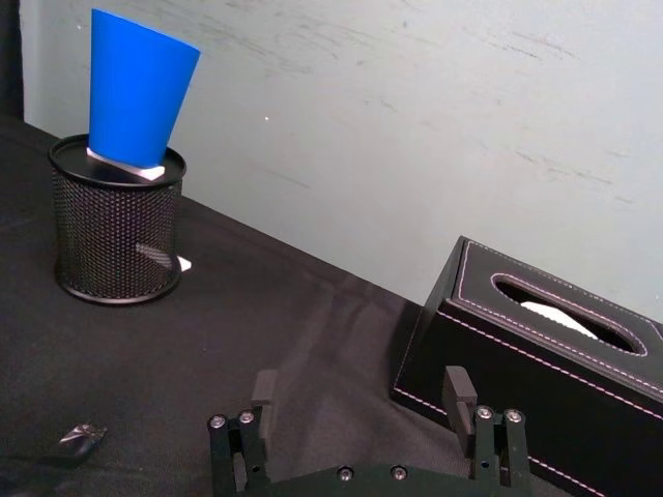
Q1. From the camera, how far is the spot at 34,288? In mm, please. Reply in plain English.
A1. The distance from the camera to the spot at 34,288 is 285 mm.

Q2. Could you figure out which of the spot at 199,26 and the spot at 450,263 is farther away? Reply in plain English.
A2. Depth comparison of the spot at 199,26 and the spot at 450,263: the farther is the spot at 199,26.

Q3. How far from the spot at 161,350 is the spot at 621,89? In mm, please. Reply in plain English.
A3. The vector from the spot at 621,89 to the spot at 161,350 has a length of 645 mm.

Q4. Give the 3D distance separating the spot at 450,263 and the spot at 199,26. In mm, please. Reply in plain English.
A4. The spot at 199,26 lies at a distance from the spot at 450,263 of about 621 mm.

